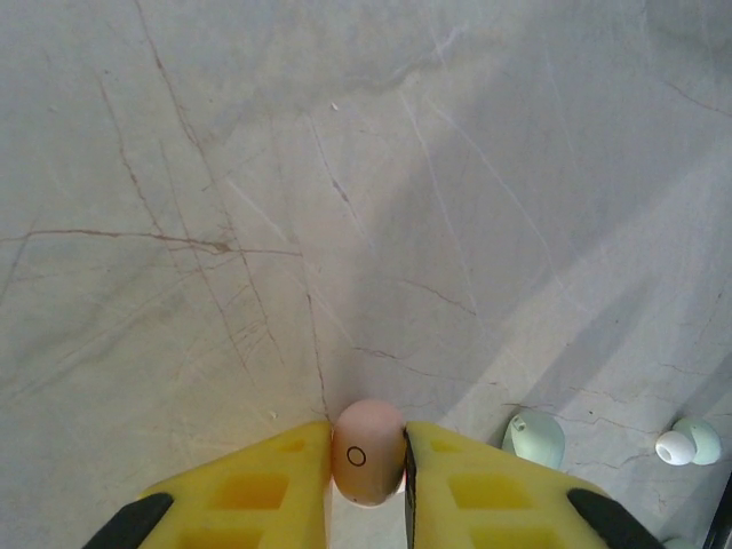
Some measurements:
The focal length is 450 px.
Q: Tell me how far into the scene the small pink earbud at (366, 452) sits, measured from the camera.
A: 84 mm.
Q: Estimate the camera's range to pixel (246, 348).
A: 82 mm.
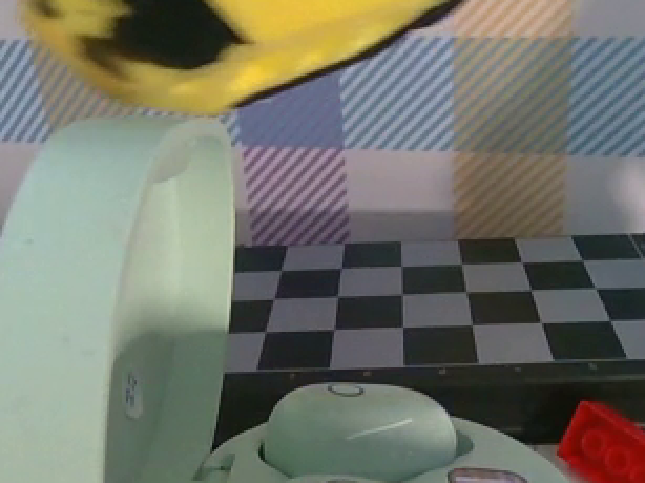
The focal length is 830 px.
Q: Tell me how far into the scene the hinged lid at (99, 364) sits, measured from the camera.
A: 51 mm.
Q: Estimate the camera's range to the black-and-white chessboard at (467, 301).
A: 494 mm.
